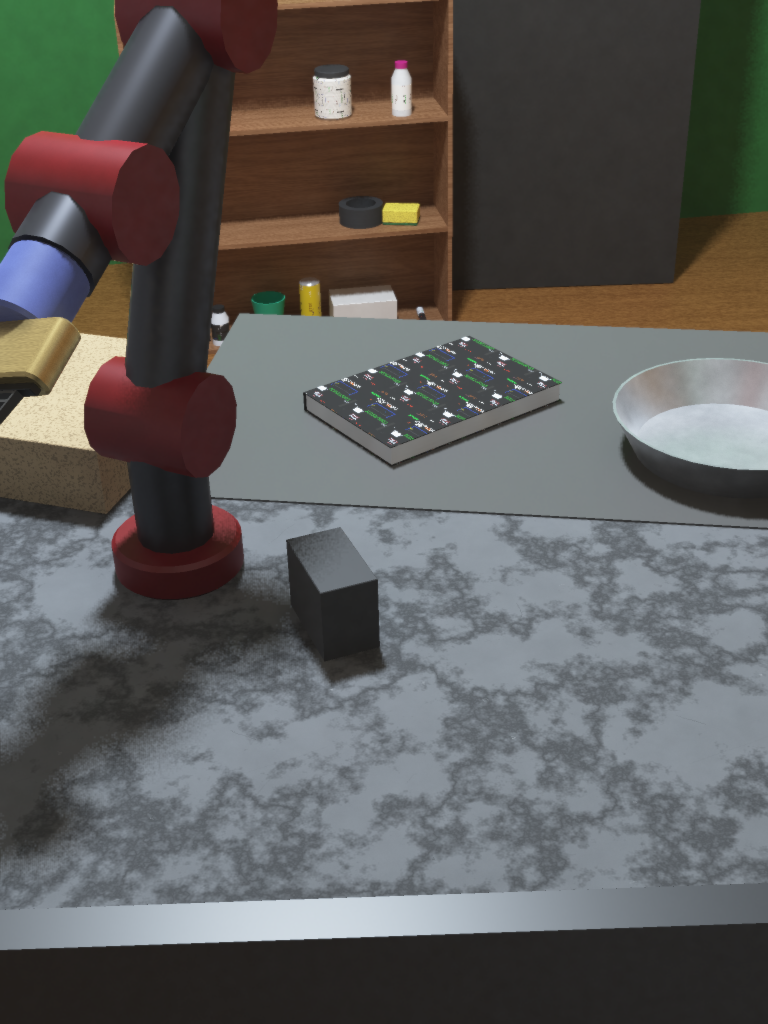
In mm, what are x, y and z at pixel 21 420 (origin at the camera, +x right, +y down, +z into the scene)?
(-350, -88, 1270)

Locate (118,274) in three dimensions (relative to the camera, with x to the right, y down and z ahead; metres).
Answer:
(-0.776, -0.694, 3.842)

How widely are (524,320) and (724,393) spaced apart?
2119mm

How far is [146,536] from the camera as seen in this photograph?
1.133 meters

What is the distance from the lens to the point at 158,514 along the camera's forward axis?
1113 mm

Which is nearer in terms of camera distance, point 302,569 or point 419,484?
point 302,569

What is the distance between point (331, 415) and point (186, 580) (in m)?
0.329

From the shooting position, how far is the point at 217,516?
1.183 m

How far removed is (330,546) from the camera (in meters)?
1.077

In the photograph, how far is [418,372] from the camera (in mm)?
1449

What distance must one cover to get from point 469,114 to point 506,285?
1.604 feet

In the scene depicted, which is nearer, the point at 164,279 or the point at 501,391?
the point at 164,279

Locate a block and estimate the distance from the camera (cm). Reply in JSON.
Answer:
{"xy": [333, 593], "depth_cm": 102.6}

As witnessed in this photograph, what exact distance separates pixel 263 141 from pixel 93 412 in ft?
7.753

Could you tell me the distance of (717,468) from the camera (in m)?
1.214

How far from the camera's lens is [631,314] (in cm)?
350.7

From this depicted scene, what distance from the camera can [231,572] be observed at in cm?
115.0

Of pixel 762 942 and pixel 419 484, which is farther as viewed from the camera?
pixel 419 484
